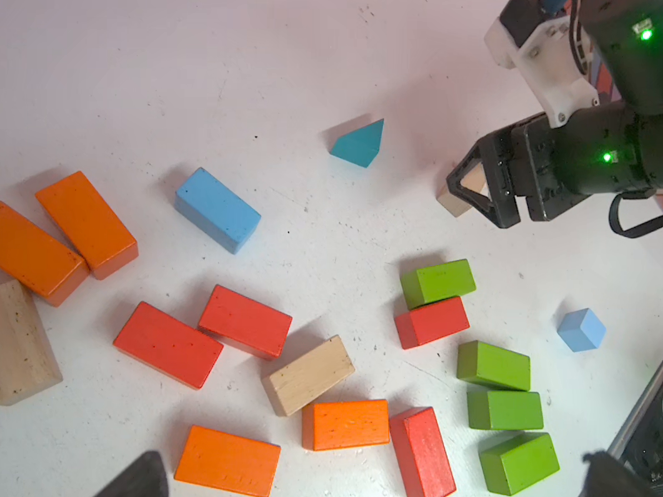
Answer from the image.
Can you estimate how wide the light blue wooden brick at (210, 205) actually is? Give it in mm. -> 35 mm.
